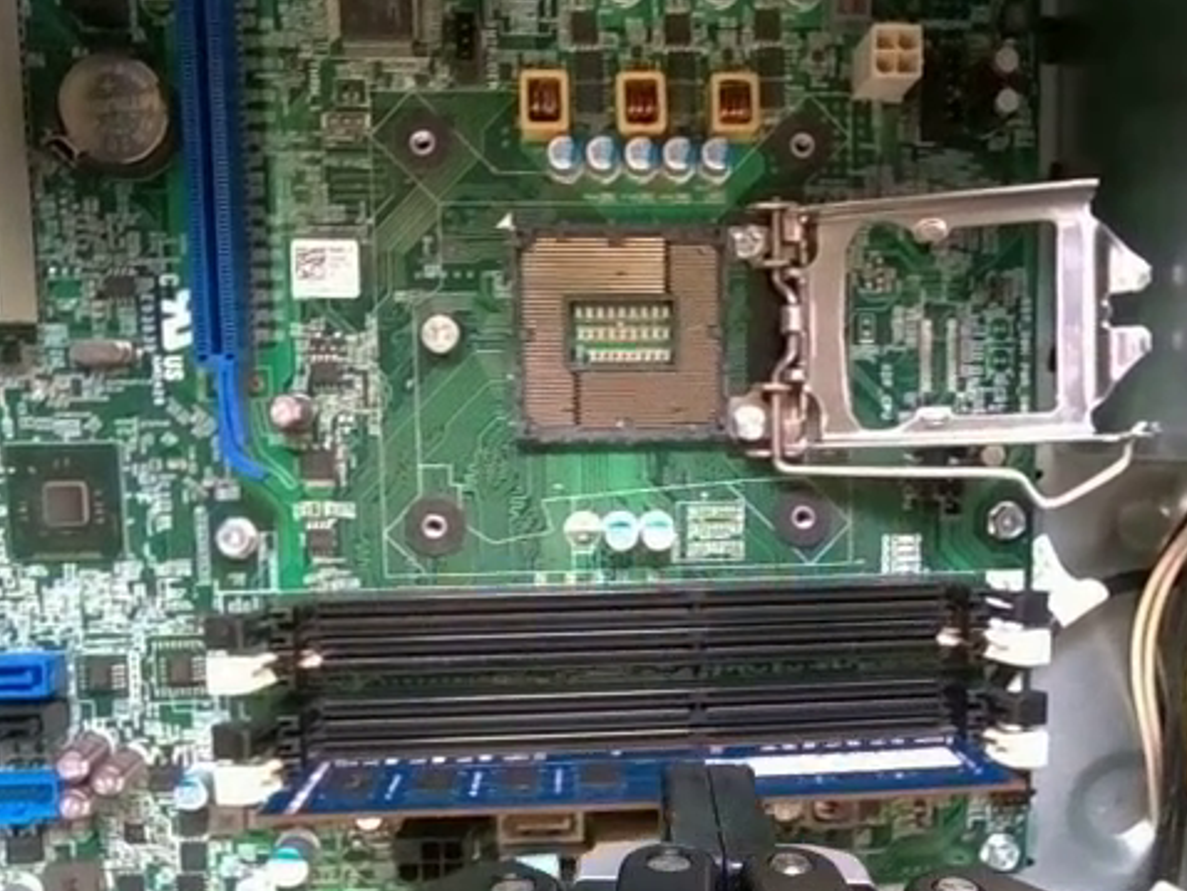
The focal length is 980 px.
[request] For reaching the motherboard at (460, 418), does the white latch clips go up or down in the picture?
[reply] Up
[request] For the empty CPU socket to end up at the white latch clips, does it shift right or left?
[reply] Left
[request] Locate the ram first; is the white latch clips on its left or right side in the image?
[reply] Left
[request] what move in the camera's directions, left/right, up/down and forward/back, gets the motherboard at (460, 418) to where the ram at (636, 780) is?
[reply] Right 3.5 cm; down 7.0 cm; back 1.1 cm
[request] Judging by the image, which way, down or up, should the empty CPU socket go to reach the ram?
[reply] Down
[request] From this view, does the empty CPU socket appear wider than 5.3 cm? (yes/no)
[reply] No
